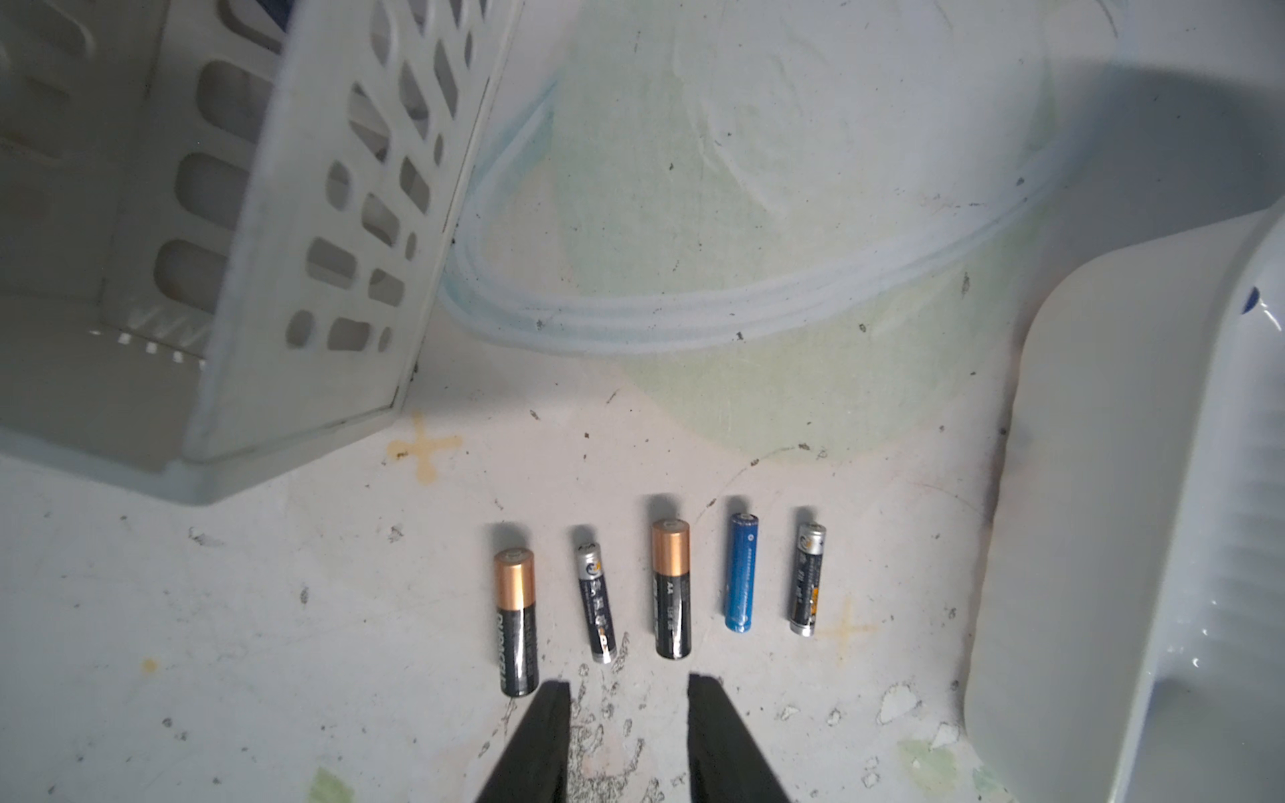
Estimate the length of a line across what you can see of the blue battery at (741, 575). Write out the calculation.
Actual size ~ 4.5 cm
Opposite edges: (738, 632), (745, 513)
Size in pixels = sqrt((745 - 738)**2 + (632 - 513)**2) = 119 px
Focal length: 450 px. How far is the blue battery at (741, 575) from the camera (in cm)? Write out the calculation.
Depth = focal length * actual size / size in pixels = 450 * 4.5 / 119 = 17.0 cm
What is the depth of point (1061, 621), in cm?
15.6
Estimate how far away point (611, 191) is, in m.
0.151
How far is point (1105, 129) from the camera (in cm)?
17.5
